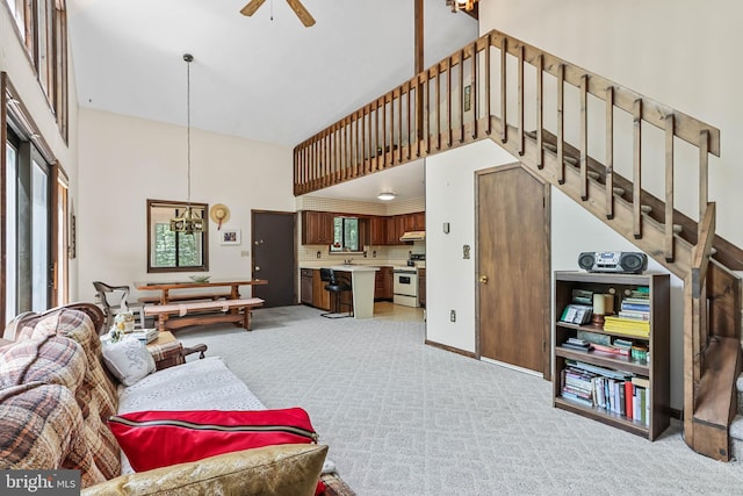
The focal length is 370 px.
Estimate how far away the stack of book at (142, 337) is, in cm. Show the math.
Edge pixels: (126, 336), (158, 336)
Actual size ≈ 26.3 cm
Size in pixels = 158 − 126 = 32 px
Distance = focal length × actual size / size in pixels = 370 × 26.3 / 32 = 304.1 cm
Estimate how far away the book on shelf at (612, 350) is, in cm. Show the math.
Edge pixels: (591, 347), (629, 352)
Actual size ≈ 28.3 cm
Size in pixels = √((629 − 591)² + (352 − 347)²) = 38 px
Distance = focal length × actual size / size in pixels = 370 × 28.3 / 38 = 275.6 cm
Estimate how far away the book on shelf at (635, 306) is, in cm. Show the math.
Edge pixels: (620, 305), (649, 306)
Actual size ≈ 20.3 cm
Size in pixels = √((649 − 620)² + (306 − 305)²) = 29 px
Distance = focal length × actual size / size in pixels = 370 × 20.3 / 29 = 259.0 cm
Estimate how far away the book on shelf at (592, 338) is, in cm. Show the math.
Edge pixels: (576, 334), (612, 340)
Actual size ≈ 27.3 cm
Size in pixels = √((612 − 576)² + (340 − 334)²) = 36 px
Distance = focal length × actual size / size in pixels = 370 × 27.3 / 36 = 280.6 cm
